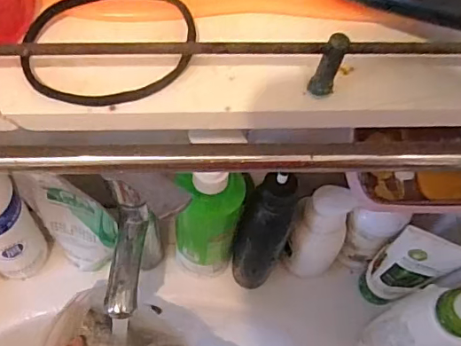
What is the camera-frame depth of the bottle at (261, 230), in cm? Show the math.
Edge pixels: (284, 172), (244, 288)
True size across the line of sight: about 12.4 cm
Size in pixels = sqrt((284 - 244)^2 + (288 - 172)^2) = 123 px
Focal length: about 500 px
Depth = focal length * true size / size in pixels = 500 * 12.4 / 123 = 50.4 cm
